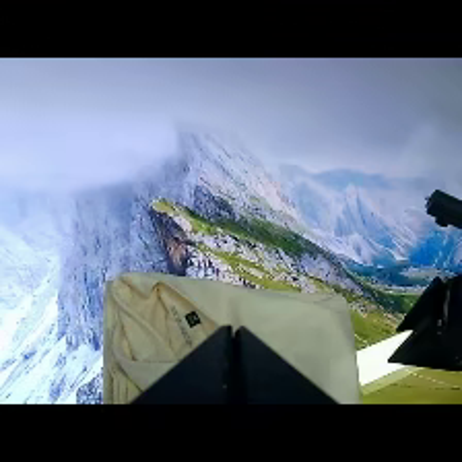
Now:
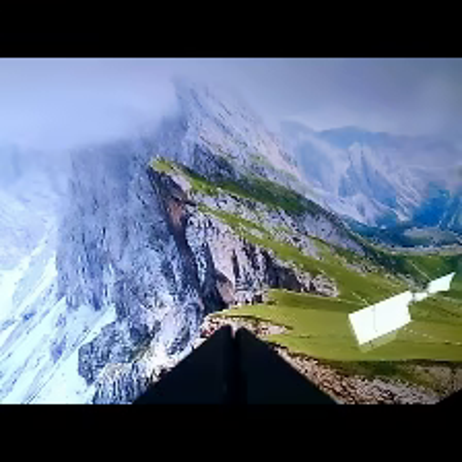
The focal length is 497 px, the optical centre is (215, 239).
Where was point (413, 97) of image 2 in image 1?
[406, 141]
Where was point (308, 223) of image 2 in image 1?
[306, 263]
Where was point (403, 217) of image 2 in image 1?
[398, 257]
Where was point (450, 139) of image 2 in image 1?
[443, 181]
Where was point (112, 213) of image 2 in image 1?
[114, 253]
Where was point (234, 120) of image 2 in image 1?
[233, 163]
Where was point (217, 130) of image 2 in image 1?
[217, 172]
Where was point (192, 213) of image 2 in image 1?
[192, 252]
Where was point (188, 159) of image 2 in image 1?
[189, 200]
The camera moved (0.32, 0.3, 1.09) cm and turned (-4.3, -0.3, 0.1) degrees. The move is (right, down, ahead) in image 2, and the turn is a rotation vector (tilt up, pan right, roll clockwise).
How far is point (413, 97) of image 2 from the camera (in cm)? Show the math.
Match in image 1: (406, 141)
Lens distortion: small
Without the rotation = (406, 141) rotated by (4.3, 0.3, -0.1) degrees = (412, 101)
Disparity in y = 101 - 97 = 4 px, too small to triangulate
Depth by eye ≈ 83.1 cm
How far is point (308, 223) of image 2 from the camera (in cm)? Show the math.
Match in image 1: (306, 263)
Lens distortion: small
Without the rotation = (306, 263) rotated by (4.3, 0.3, -0.1) degrees = (309, 226)
Disparity in y = 226 - 223 = 3 px, too small to triangulate
Depth by eye ≈ 67.5 cm
